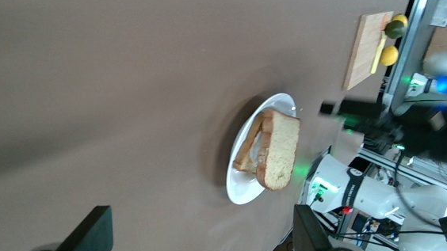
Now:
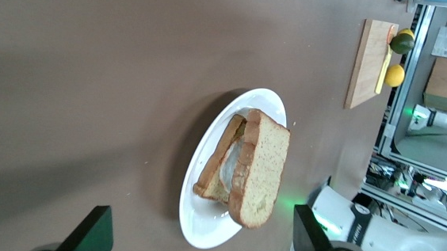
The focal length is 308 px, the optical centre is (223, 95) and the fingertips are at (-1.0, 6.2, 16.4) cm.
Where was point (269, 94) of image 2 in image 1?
[283, 96]
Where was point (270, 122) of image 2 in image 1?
[281, 115]
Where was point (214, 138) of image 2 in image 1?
[245, 130]
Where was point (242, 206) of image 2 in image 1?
[265, 175]
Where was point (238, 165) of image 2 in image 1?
[260, 148]
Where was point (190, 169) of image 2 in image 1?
[232, 152]
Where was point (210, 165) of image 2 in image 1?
[243, 148]
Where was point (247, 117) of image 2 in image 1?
[265, 114]
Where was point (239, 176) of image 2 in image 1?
[261, 155]
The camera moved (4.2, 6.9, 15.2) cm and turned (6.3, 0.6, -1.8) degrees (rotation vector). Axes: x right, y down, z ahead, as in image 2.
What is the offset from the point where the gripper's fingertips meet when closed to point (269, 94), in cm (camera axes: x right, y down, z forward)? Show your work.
Same point in image 1: (283, 96)
Lens distortion: small
Without the rotation = (283, 96) rotated by (-6.3, -0.6, 1.8) degrees = (279, 132)
Disparity in y = 132 - 94 = 38 px
Pixels from centre = 132 - 95 = 37 px
Depth = (focal length · move down - pixels from centre · move ahead) / disparity = (308 · 6.9 - 37 · 15.2) / 38 = (2125.2 - 562.4) / 38 = 1562.8 / 38 = 41.1 cm
Right of the camera = (x - centre x) · depth / focal length = (269 - 223) · 41.1 / 308 = 6.1 cm
Down from the camera = (y - centre y) · depth / focal length = (94 - 95) · 41.1 / 308 = -0.1 cm
Offset = (right, down, depth) - fingertips = (6.1, -0.1, 41.1) - (-1.0, 6.2, 16.4) = (7.1, -6.3, 24.7) cm
Is that point where the fingertips would close? no
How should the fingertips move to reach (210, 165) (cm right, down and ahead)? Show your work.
Same point in image 1: (243, 148)
Lens distortion: small
Without the rotation = (243, 148) rotated by (-6.3, -0.6, 1.8) degrees = (238, 184)
Disparity in x = 238 - 210 = 28 px
Pixels from centre = 238 - 223 = 15 px
Depth = (focal length · move right - pixels from centre · move ahead) / disparity = (308 · 4.2 - 15 · 15.2) / 28 = (1293.6 - 228) / 28 = 1065.6 / 28 = 38.1 cm
Right of the camera = (x - centre x) · depth / focal length = (210 - 223) · 38.1 / 308 = -1.6 cm
Down from the camera = (y - centre y) · depth / focal length = (165 - 95) · 38.1 / 308 = 8.7 cm
Offset = (right, down, depth) - fingertips = (-1.6, 8.7, 38.1) - (-1.0, 6.2, 16.4) = (-0.6, 2.5, 21.7) cm
Is that point where the fingertips would close? no
